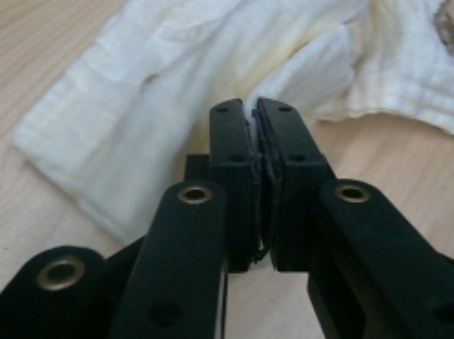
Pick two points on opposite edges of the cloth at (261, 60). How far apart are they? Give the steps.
Actual size ≈ 19.7 cm
Endpoints: (17, 128), (432, 14)
Size in pixels = √((432 - 17)² + (128 - 14)²) = 430 px
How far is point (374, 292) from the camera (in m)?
0.055
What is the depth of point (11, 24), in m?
0.189
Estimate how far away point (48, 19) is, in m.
0.193
